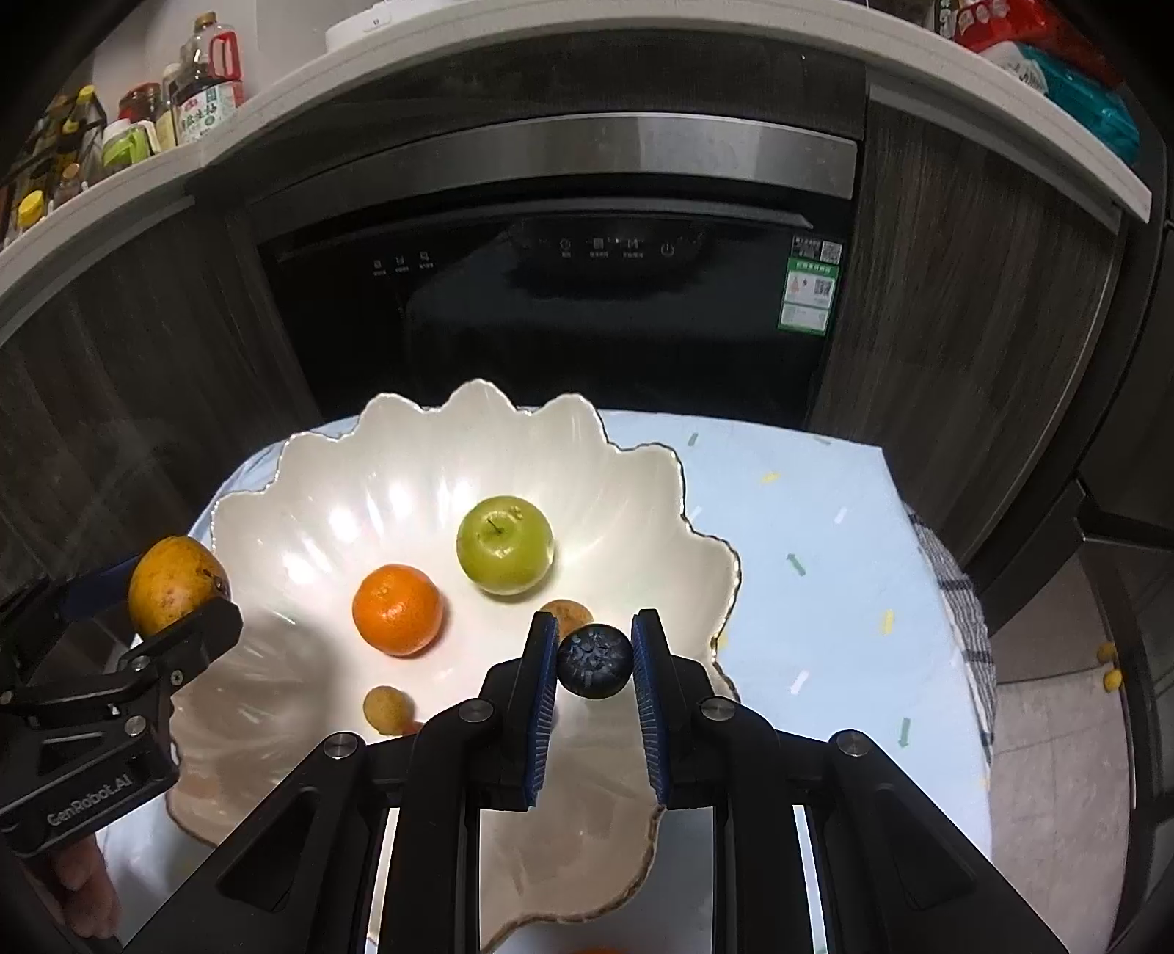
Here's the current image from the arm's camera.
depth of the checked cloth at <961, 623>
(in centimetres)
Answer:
19.8 cm
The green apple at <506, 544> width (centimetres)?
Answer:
4.8 cm
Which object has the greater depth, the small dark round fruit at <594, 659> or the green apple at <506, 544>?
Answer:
the green apple
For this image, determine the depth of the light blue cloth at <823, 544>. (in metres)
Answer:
0.243 m
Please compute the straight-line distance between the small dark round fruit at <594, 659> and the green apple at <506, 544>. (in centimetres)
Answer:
10.6 cm
